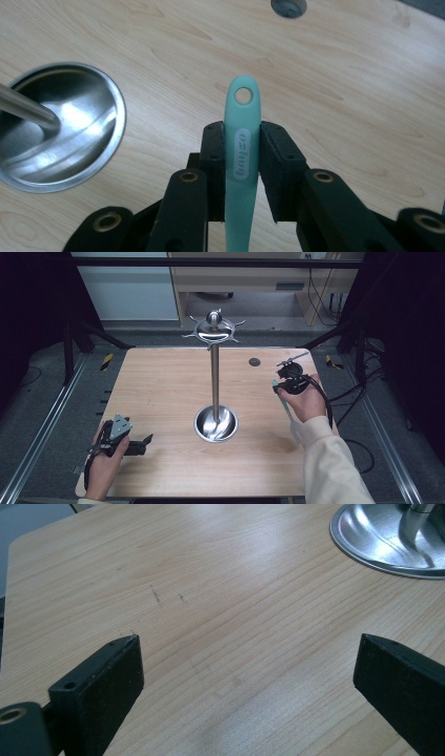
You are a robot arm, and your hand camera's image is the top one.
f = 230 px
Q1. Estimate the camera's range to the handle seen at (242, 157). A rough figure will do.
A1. 10 cm

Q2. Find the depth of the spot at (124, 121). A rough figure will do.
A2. 25 cm

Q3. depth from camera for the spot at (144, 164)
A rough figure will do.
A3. 24 cm

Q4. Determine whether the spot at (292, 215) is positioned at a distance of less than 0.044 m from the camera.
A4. no

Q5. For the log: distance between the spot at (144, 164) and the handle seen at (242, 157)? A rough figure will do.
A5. 17 cm

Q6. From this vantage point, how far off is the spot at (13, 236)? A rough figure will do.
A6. 21 cm

